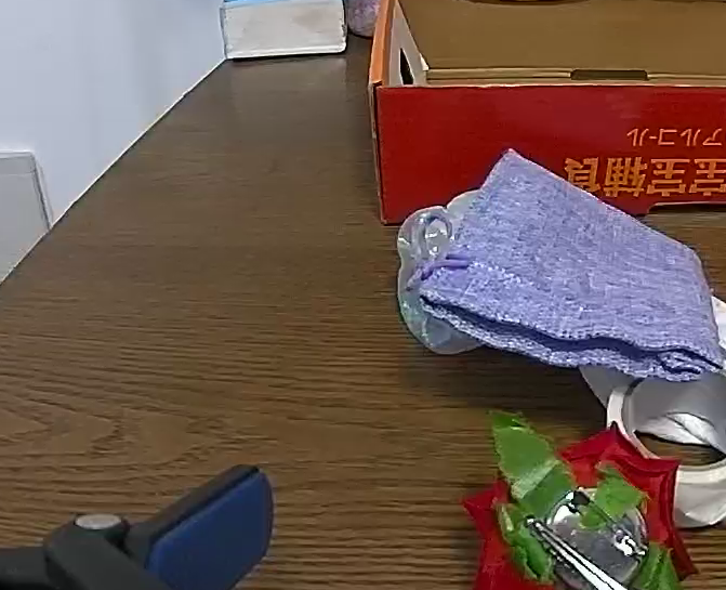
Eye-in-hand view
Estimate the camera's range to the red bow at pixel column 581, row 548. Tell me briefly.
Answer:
Depth: 18.5 cm.
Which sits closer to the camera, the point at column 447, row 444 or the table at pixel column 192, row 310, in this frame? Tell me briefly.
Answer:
the point at column 447, row 444
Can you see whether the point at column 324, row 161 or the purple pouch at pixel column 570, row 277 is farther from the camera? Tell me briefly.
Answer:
The point at column 324, row 161, by depth.
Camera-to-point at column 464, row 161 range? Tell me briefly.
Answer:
Maybe 37.3 cm.
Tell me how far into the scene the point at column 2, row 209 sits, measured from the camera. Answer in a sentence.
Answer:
Its depth is about 101.1 cm.
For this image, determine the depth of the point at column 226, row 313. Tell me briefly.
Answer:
About 34.3 cm from the camera.
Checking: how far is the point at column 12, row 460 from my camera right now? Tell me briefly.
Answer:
Depth: 27.4 cm.
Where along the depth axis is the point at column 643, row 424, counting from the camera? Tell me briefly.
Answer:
Roughly 24.5 cm from the viewpoint.
